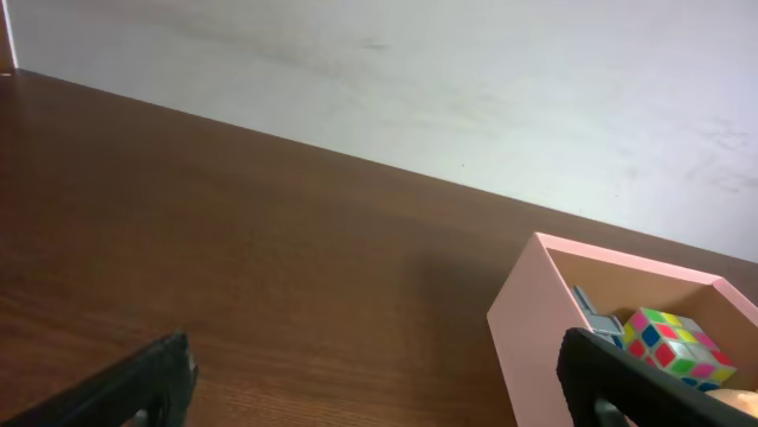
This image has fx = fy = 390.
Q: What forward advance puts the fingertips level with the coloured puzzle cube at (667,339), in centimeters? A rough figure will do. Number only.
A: 17
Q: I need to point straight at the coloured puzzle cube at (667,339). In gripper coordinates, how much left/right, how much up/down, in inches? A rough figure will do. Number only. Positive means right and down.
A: [10, 6]
